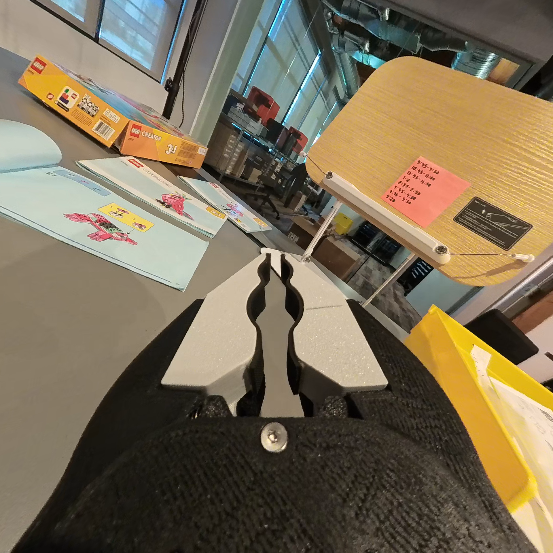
Input: In terms of distance from the camera, by what margin does the orange lego box located at (104, 113) exceed the open instruction booklet located at (90, 215) (centimeters)?
Output: 14.5
Input: Which is the closer of the two, the tilted wooden board located at (448, 134) or the point at (98, 132)?
Output: tilted wooden board located at (448, 134)
Input: The grey table located at (75, 329) or the point at (271, 60), farther from camera?
Output: point at (271, 60)
Input: From where this photo was taken, how far away is the point at (300, 94) (centimeters)?
Output: 497.3
Input: In this picture, how far from the camera is the pink sticky note located at (424, 190) (centimeters)?
Output: 32.5
Input: Which sits closer to the camera, the point at (377, 95) or the point at (255, 333), in this frame?
Output: point at (255, 333)
